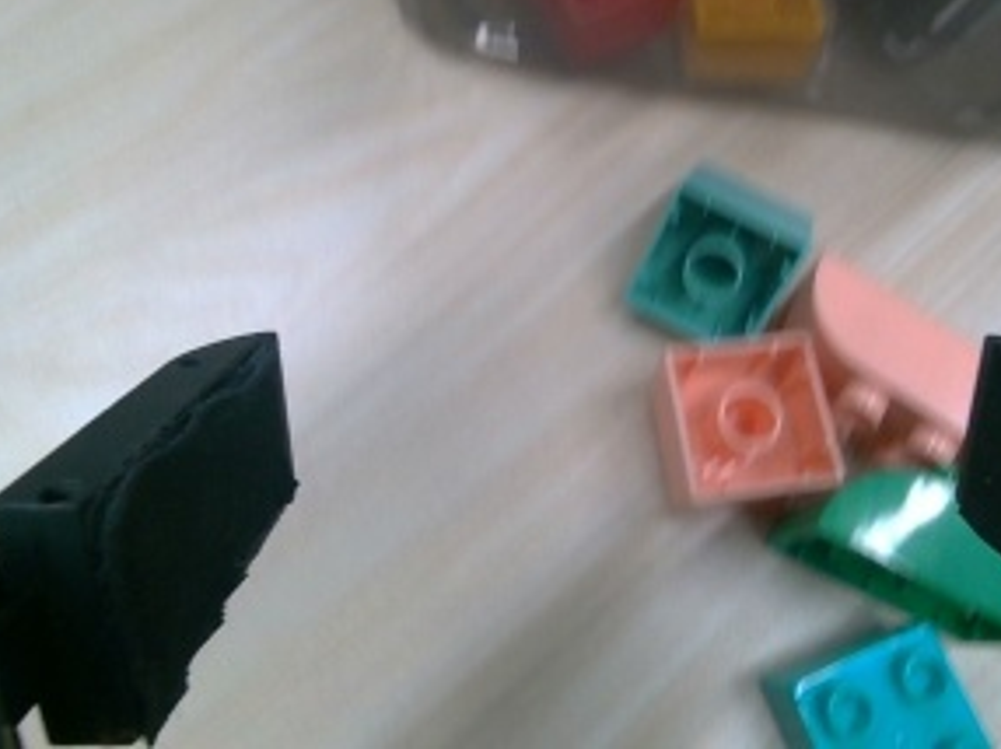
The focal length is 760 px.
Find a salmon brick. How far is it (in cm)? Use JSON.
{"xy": [750, 421], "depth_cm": 16.0}
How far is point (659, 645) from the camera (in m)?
0.161
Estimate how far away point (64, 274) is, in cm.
18.4
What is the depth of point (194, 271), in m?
0.186
